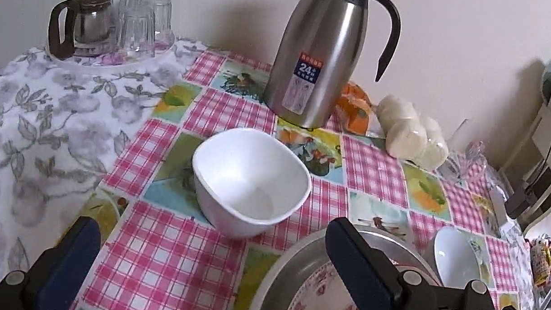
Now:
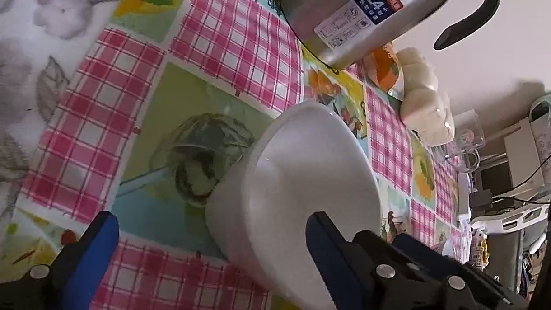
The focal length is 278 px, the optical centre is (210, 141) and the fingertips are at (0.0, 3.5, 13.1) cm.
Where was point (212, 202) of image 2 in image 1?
[197, 187]
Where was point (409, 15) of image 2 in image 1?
[340, 66]
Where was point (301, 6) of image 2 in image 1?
[274, 92]
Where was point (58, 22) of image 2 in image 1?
[124, 116]
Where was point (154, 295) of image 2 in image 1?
[162, 234]
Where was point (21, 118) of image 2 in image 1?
[105, 153]
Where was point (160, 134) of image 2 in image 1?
[175, 163]
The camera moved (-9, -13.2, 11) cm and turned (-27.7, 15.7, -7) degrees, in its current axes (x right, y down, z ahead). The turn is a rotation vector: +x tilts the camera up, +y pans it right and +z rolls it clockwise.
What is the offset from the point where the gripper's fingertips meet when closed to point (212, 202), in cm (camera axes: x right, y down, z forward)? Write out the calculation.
Match in image 1: (197, 187)
Lens distortion: small
Corrected for the turn = (197, 187) rotated by (27.7, -15.7, 7) degrees = (117, 40)
Disparity in y = 40 - 202 = -162 px
Pixels from centre = 40 - 141 = -101 px
Depth = (focal length * move down - pixels from centre * move ahead) / disparity = (278 * (-13.2) - (-101) * 11) / (-162) = (-3669.6 - (-1111)) / (-162) = -2558.6 / (-162) = 15.8 cm
Right of the camera = (x - centre x) * depth / focal length = (212 - 210) * 15.8 / 278 = 0.1 cm
Down from the camera = (y - centre y) * depth / focal length = (202 - 141) * 15.8 / 278 = 3.5 cm
From the fingertips = (right, down, depth) - fingertips = (0.1, 3.5, 15.8) - (0.0, 3.5, 13.1) = (0.1, 0.0, 2.7) cm
Between the fingers? no
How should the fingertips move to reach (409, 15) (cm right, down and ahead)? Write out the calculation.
Match in image 1: (340, 66)
Lens distortion: too large to triangulate
Depth by eye ~ 20.3 cm
Right of the camera ~ 19.9 cm
Down from the camera ~ -12.6 cm
From the fingertips = (right, down, depth) - fingertips = (19.9, -12.6, 20.3) - (0.0, 3.5, 13.1) = (19.9, -16.1, 7.2) cm
Between the fingers? no
